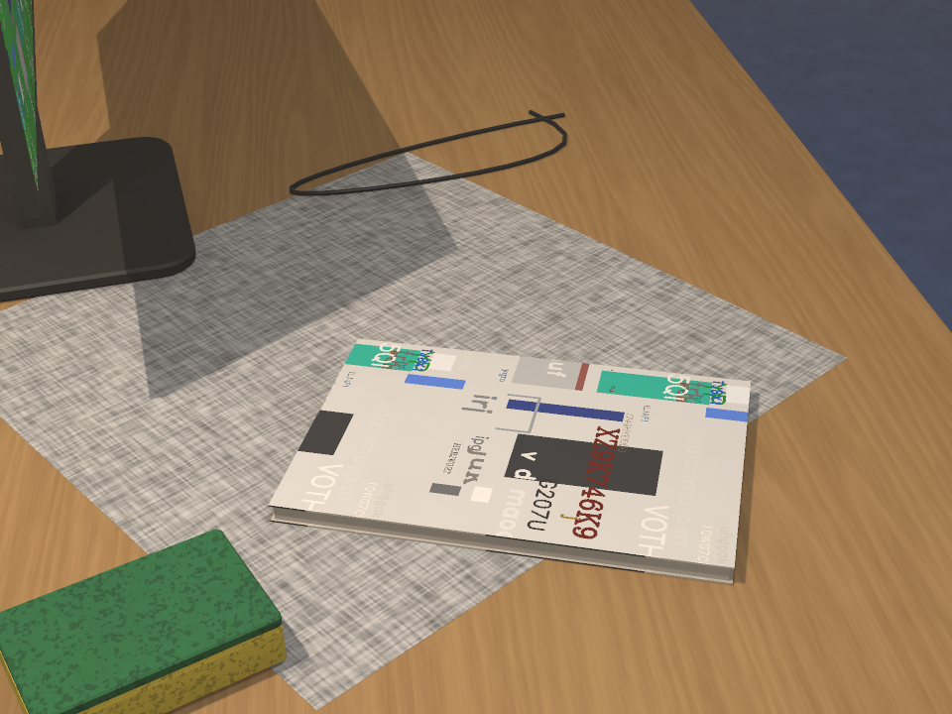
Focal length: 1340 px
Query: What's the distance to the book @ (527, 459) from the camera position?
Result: Approximately 71.3 centimeters
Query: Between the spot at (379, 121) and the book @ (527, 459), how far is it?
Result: Approximately 48.6 centimeters
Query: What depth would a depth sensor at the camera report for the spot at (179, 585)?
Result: Approximately 61.2 centimeters
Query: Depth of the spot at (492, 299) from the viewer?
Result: Approximately 87.2 centimeters
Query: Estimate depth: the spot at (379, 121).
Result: Approximately 111.5 centimeters
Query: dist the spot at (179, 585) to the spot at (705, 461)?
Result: Approximately 27.9 centimeters
